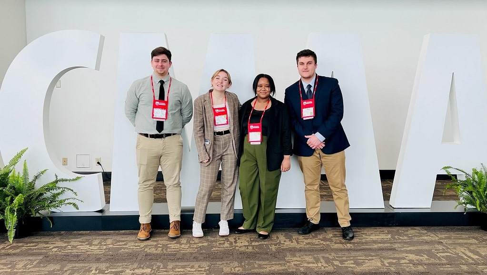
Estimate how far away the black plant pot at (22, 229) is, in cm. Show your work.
Opposite edges: (22, 218), (22, 238)
True size ≈ 16.7 cm
Apparent size = 238 − 218 = 20 px
Focal length ≈ 340 px
Distance from the camera = focal length × true size ÷ apparent size = 340 × 16.7 ÷ 20 = 283.9 cm
